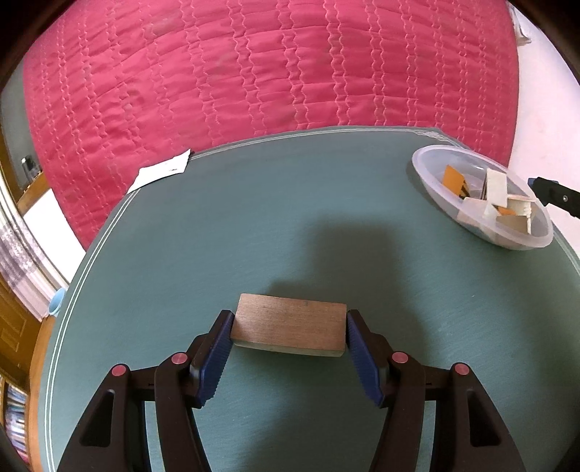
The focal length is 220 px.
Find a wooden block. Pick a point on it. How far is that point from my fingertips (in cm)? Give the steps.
Where the fingertips would meet: at (291, 311), depth ≈ 13.1 cm
Wooden block: at (268, 323), depth ≈ 11.0 cm
Forward = object depth - fingertip depth = 11.0 - 13.1 = -2.1 cm
Right of the fingertips ≈ -1.1 cm
Down from the fingertips ≈ 0.1 cm
Distance = √(forward² + right² + down²) = √((-2.1)² + (-1.1)² + 0.1²) = 2.4 cm
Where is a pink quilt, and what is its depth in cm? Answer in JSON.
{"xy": [168, 92], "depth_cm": 34.1}
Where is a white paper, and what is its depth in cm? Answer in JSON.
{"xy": [174, 166], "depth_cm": 39.4}
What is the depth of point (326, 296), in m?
0.160
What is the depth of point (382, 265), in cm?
17.2
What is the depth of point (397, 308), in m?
0.144
